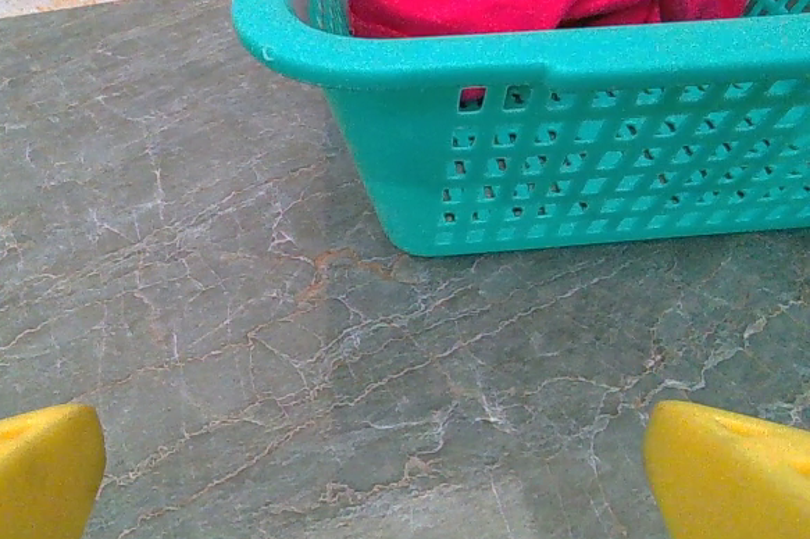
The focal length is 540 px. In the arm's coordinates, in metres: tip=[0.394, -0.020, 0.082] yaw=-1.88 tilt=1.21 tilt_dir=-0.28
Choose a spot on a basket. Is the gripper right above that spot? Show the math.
Basket: pixel (666, 131)
Going straight down, the gripper lands at: (390, 534)
Offset right in the image ≈ 0.077 m
Offset up in the image ≈ 0.076 m
Image right, in the arm's axes = (cos(yaw), sin(yaw)) = (cos(-1.88), sin(-1.88)) = (-0.304, -0.953)
Image up, in the arm's axes = (-sin(yaw), cos(yaw)) = (0.953, -0.304)
Move = offset right · image right + offset up · image up = 0.077 · (-0.304, -0.953) + 0.076 · (0.953, -0.304) = (0.049, -0.096) m
Goal = tip + move = (0.394, -0.020) + (0.049, -0.096) = (0.443, -0.116) m
Length of the move = √(0.049² + (-0.096)²) = 0.108 m
Lined up (within 0.02 m)? 0.108 ≥ 0.02, so no
